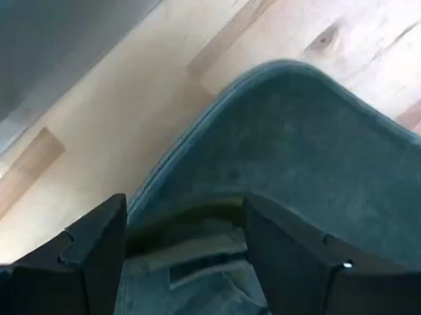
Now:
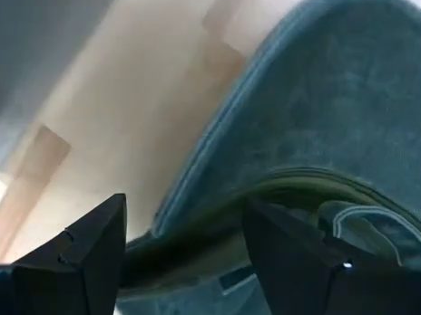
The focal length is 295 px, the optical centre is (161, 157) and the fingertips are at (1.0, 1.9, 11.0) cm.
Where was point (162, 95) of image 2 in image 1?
[145, 119]
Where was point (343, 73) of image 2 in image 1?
[283, 124]
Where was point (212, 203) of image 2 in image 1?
[171, 207]
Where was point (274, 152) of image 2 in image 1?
[224, 175]
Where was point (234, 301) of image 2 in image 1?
[179, 296]
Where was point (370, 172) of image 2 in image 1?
[298, 204]
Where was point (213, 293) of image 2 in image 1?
[163, 287]
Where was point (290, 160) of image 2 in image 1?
[236, 184]
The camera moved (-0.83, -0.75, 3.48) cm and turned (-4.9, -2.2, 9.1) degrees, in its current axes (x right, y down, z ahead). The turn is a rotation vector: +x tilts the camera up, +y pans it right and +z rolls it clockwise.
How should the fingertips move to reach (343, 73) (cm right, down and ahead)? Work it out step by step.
Same point in image 1: (283, 124)
Lens distortion: small
Without the rotation = (283, 124) rotated by (4.9, 2.2, -9.1) degrees = (290, 77)
Disparity in x = 290 − 343 = -53 px
Pixels from centre = 290 − 161 = 129 px
Depth = (focal length × move right − pixels from centre × move ahead) / disparity = (295 × (-0.83) − 129 × 3.48) / (-53) = (-244.85 − 448.92) / (-53) = -693.77 / (-53) = 13.1 cm
Right of the camera = (x − centre x) × depth / focal length = (343 − 161) × 13.1 / 295 = 8.1 cm
Down from the camera = (y − centre y) × depth / focal length = (73 − 157) × 13.1 / 295 = -3.7 cm
Offset = (right, down, depth) − fingertips = (8.1, -3.7, 13.1) − (1.0, 1.9, 11.0) = (7.1, -5.6, 2.1) cm
Between the fingers? no
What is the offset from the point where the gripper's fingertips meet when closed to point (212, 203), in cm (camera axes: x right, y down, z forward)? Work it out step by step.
Same point in image 1: (171, 207)
Lens distortion: small
Without the rotation = (171, 207) rotated by (4.9, 2.2, -9.1) degrees = (188, 178)
Disparity in y = 178 − 203 = -25 px
Pixels from centre = 178 − 157 = 21 px
Depth = (focal length × move down − pixels from centre × move ahead) / disparity = (295 × (-0.75) − 21 × 3.48) / (-25) = (-221.25 − 73.08) / (-25) = -294.33 / (-25) = 11.8 cm
Right of the camera = (x − centre x) × depth / focal length = (212 − 161) × 11.8 / 295 = 2.0 cm
Down from the camera = (y − centre y) × depth / focal length = (203 − 157) × 11.8 / 295 = 1.8 cm
Offset = (right, down, depth) − fingertips = (2.0, 1.8, 11.8) − (1.0, 1.9, 11.0) = (1.0, -0.1, 0.8) cm
Between the fingers? maybe
